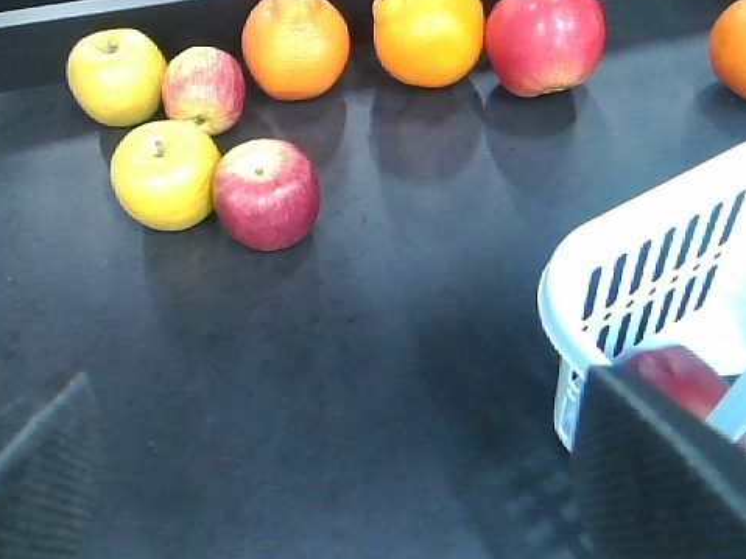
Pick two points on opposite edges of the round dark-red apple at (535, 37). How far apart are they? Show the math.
True span: about 9.2 cm
Edges: (486, 48), (605, 23)
Apparent span = sqrt((605 - 486)^2 + (48 - 23)^2) = 122 px
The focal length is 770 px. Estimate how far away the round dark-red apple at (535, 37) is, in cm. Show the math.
Depth = focal length * true span / apparent span = 770 * 9.2 / 122 = 58.1 cm
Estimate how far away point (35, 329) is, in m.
0.55
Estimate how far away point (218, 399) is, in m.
0.50
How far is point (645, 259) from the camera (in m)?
0.43
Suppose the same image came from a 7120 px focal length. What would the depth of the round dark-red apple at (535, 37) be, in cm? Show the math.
Depth = focal length * true span / apparent span = 7120 * 9.2 / 122 = 536.9 cm
